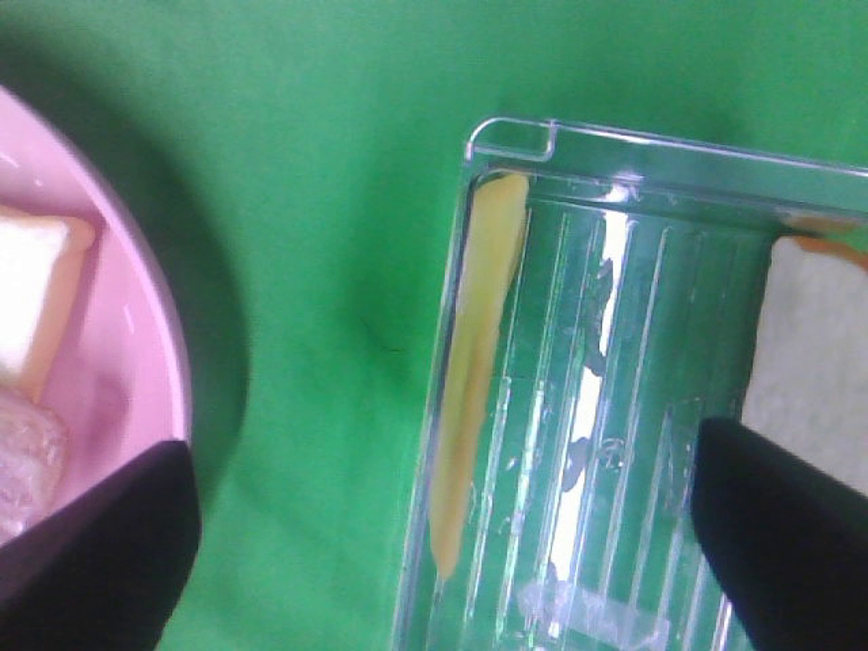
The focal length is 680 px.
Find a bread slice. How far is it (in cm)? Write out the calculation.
Pixel: (44, 250)
Opposite edges: (20, 390), (48, 216)
Size in the image = √((48 - 20)² + (390 - 216)²) = 176 px
Physical size ≈ 4.9 cm
Distance = focal length × physical size / size in the image = 680 × 4.9 / 176 = 18.9 cm
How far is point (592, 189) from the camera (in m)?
0.216
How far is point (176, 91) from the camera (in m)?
0.203
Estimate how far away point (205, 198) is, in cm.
20.8
